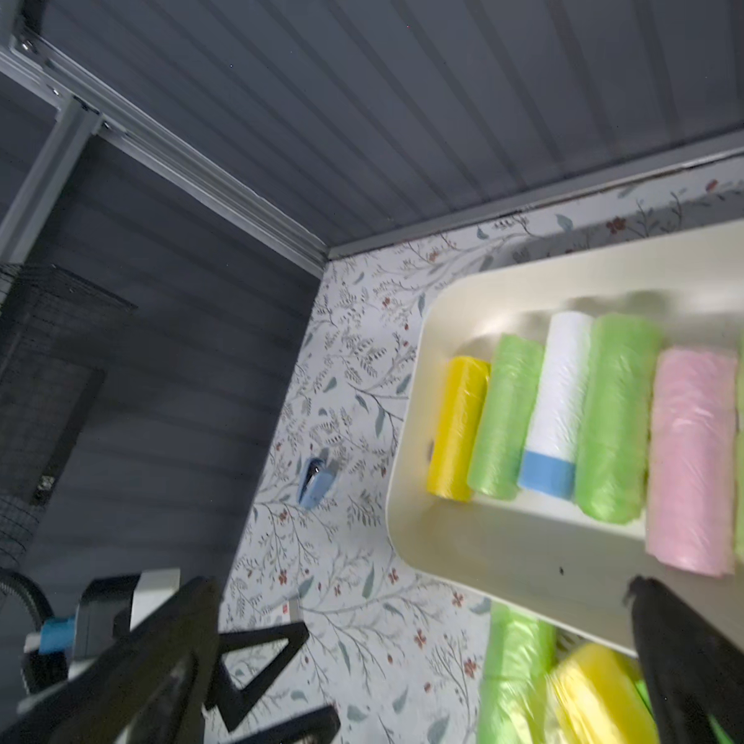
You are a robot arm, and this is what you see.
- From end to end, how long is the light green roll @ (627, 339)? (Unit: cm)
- 14.1 cm
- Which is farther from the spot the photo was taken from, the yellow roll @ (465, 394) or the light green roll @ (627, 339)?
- the yellow roll
